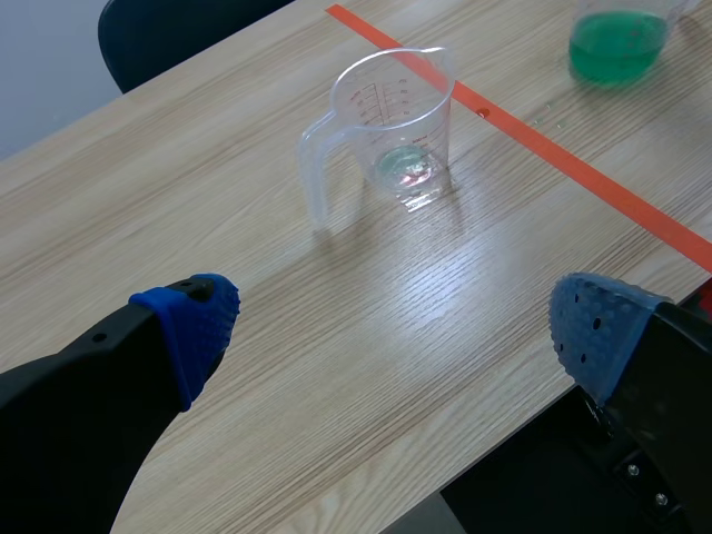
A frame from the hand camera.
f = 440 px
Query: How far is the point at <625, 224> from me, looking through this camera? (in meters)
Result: 0.316
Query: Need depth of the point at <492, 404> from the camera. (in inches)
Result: 10.7
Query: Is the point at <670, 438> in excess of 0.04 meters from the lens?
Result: Yes
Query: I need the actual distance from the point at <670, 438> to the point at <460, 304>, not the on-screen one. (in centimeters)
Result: 23.2
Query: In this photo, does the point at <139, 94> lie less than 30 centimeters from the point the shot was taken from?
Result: No
